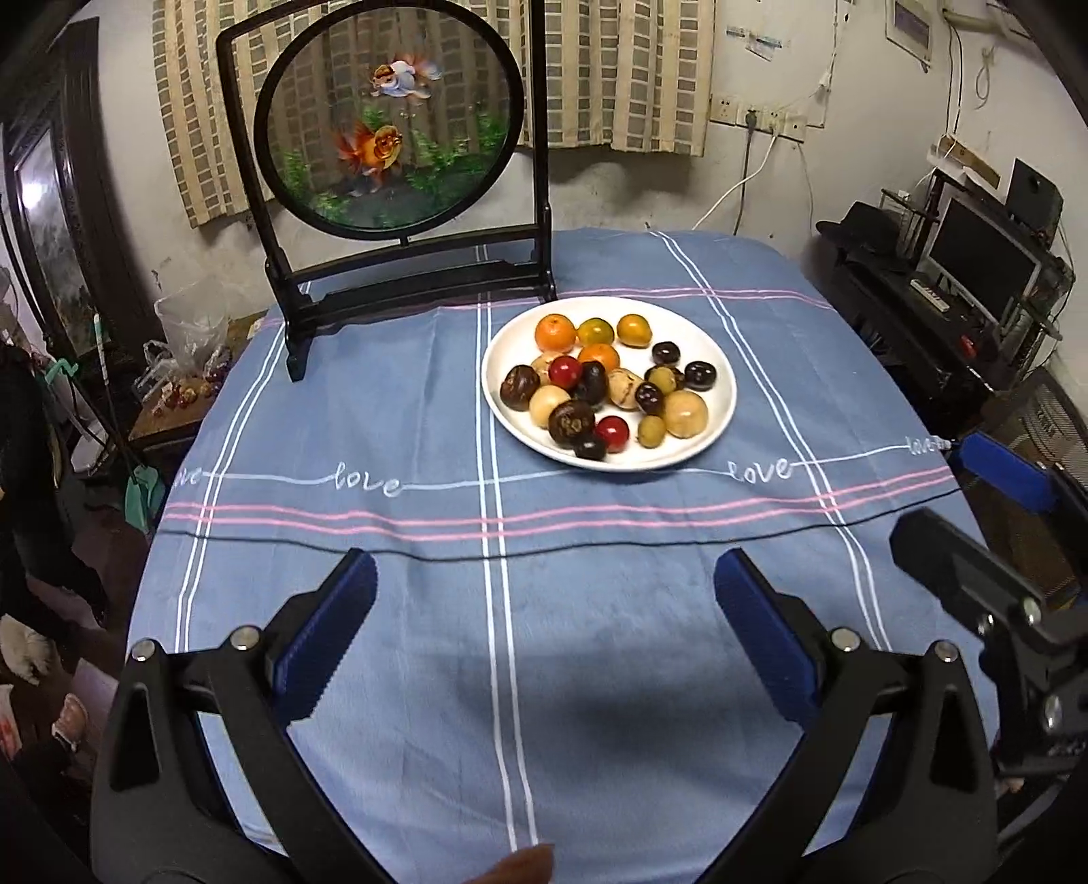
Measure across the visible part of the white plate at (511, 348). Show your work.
Physical size ≈ 25.4 cm
Edges: (482, 374), (735, 392)
Size in pixels = √((735 − 482)² + (392 − 374)²) = 254 px
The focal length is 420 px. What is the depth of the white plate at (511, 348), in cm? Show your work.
Depth = focal length × physical size / size in pixels = 420 × 25.4 / 254 = 42.0 cm
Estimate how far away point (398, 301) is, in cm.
50.7
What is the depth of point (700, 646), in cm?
26.1
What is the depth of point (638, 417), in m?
0.40
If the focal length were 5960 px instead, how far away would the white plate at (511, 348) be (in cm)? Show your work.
Depth = focal length × physical size / size in pixels = 5960 × 25.4 / 254 = 596.0 cm
